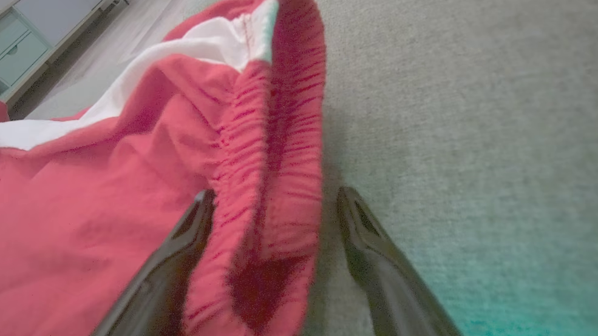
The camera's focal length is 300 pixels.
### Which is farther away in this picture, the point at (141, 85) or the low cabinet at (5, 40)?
the low cabinet at (5, 40)

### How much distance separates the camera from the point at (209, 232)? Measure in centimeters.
8.8 cm

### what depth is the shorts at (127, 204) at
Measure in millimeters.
111 mm

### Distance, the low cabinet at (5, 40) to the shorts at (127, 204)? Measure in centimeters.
243.2 cm

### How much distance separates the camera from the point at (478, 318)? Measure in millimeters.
71 mm

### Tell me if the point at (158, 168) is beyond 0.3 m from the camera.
no

